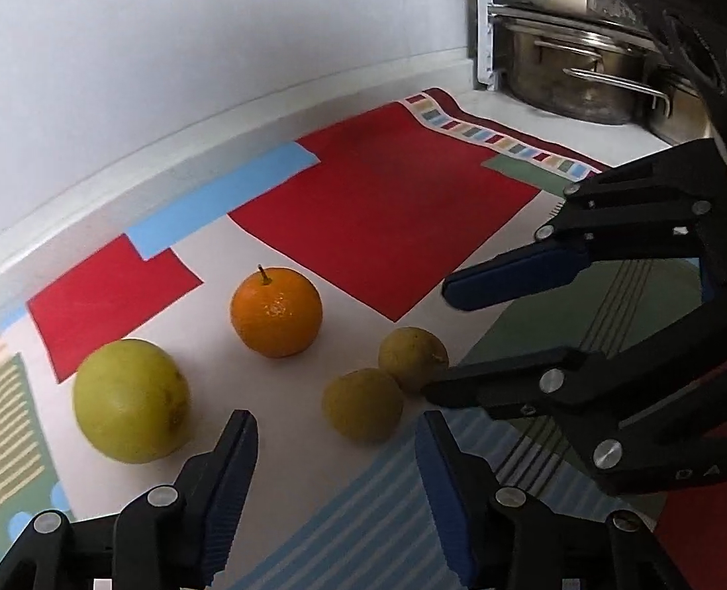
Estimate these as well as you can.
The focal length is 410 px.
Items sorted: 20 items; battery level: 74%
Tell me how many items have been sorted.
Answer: 20 items
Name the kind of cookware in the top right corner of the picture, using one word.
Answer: Pot
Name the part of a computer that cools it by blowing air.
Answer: The fan
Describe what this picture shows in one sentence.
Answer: Black robotic gripper parts are near several round fruits on a colorful patterned cloth, with metal pots in the background.
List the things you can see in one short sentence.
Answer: I see a green fruit, an orange fruit, two small brownish-yellow round items, a patterned cloth, metal pots and black gripper parts.
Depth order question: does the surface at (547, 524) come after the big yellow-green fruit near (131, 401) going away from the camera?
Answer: no
